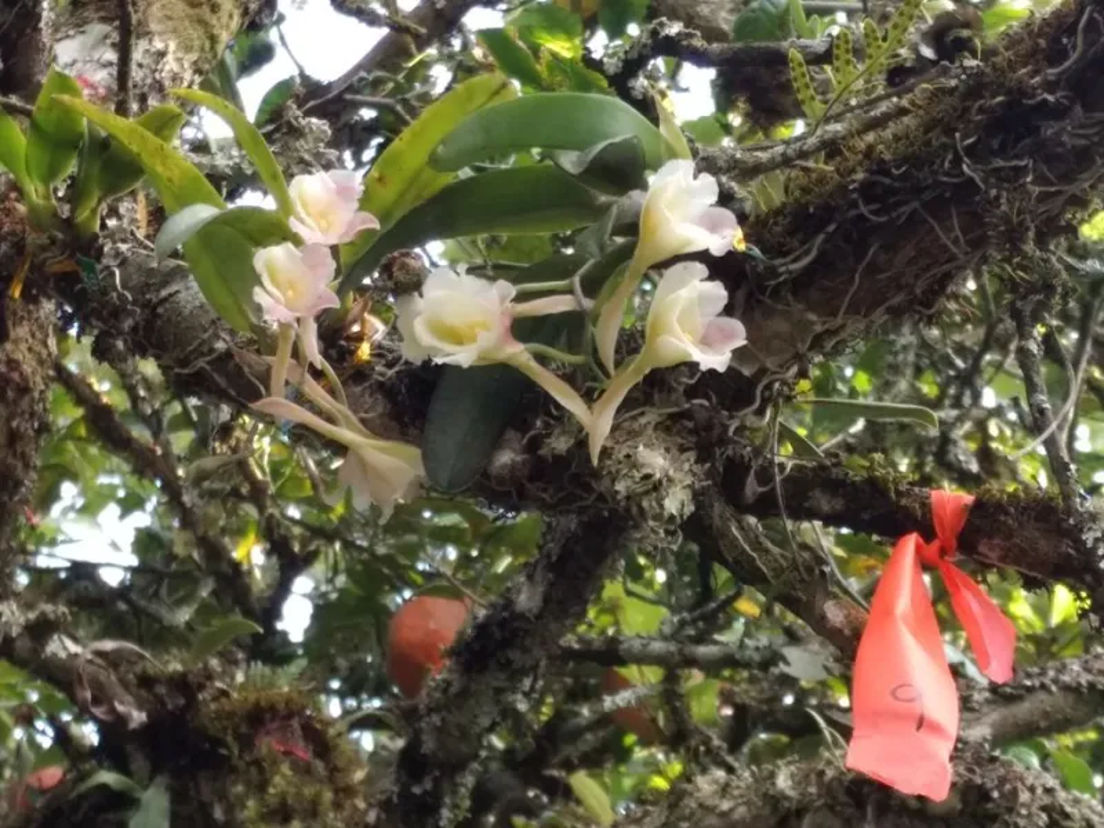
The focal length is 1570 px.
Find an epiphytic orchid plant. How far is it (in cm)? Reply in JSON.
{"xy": [453, 300], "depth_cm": 66.4}
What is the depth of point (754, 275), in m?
0.736
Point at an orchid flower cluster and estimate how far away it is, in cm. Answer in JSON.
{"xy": [669, 323], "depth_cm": 65.6}
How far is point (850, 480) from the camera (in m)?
0.802
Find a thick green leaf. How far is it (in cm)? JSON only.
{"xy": [486, 211], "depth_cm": 72.0}
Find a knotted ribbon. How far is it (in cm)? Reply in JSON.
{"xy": [919, 661], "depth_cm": 70.2}
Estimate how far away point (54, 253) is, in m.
0.840
